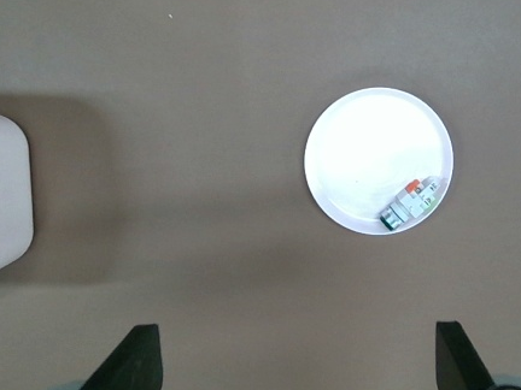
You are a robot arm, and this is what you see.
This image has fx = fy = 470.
Would the gripper have to move left or right to meet the white plate at (357,142)?
Right, no doubt.
How far ahead of your fingertips is the white plate at (357,142), counting only the way the gripper faces? Roughly is fine.
43 centimetres along the approach axis.
What's the image-vertical offset of the white plate at (357,142) from the gripper's line in the wrist camera? Roughly is fine.
A correction of 3 centimetres up.
